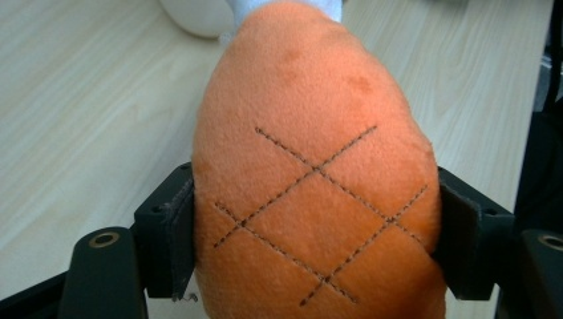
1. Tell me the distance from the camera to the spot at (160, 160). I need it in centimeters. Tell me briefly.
18.0 cm from the camera.
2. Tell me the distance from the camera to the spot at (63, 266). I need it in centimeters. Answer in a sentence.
That's 15.4 cm.
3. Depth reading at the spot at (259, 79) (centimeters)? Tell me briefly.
About 6.8 cm.
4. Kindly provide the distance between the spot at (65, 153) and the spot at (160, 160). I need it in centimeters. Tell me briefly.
Roughly 5.6 cm in a straight line.
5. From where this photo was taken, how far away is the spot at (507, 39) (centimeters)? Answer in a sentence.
It's 25.4 cm away.
